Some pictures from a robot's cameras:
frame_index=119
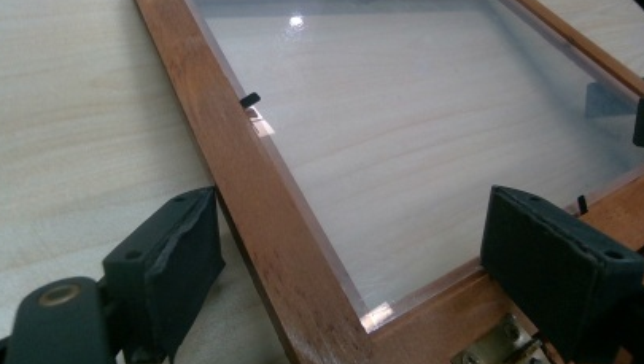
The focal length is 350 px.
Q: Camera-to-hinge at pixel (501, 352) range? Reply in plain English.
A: It's roughly 8 centimeters from the lens.
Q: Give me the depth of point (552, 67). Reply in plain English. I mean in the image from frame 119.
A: The depth is 26 centimeters.
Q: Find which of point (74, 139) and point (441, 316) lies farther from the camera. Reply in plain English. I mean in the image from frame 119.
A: Point (74, 139) sits farther back.
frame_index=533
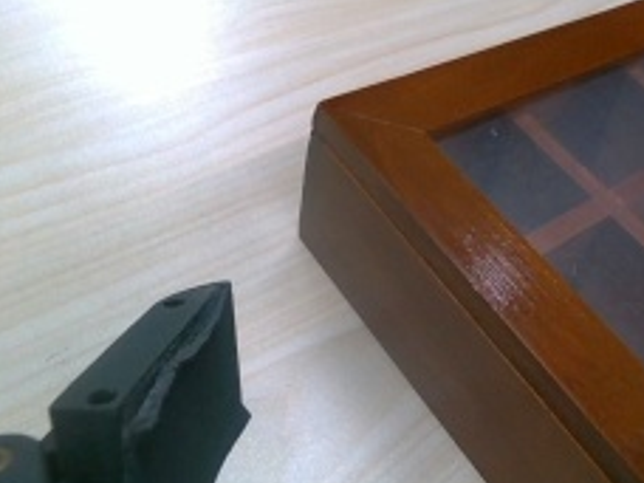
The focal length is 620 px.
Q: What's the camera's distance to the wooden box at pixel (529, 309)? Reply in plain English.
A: Looks like 15 centimeters.
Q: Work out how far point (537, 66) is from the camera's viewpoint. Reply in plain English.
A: Maybe 21 centimeters.
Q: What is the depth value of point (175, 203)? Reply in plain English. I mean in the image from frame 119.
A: Estimated at 8 centimeters.
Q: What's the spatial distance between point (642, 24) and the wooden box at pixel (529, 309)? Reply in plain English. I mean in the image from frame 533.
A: About 15 centimeters.
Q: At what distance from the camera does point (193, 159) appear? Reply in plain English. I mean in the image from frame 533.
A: About 24 centimeters.
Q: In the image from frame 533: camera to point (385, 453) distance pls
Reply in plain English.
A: About 18 centimeters from the camera.
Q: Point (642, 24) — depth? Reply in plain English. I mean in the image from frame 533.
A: 23 centimeters.
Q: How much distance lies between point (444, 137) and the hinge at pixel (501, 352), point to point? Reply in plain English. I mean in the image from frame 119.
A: ~12 centimeters
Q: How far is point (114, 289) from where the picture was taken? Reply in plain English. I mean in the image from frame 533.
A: 20 centimeters, roughly.
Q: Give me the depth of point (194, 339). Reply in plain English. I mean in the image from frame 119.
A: Its depth is about 11 centimeters.
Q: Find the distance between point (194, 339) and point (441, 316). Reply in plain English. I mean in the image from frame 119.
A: Looks like 7 centimeters.
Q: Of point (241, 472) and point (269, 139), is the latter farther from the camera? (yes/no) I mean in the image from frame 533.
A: Yes.
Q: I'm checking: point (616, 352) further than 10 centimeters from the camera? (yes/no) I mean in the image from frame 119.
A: No.
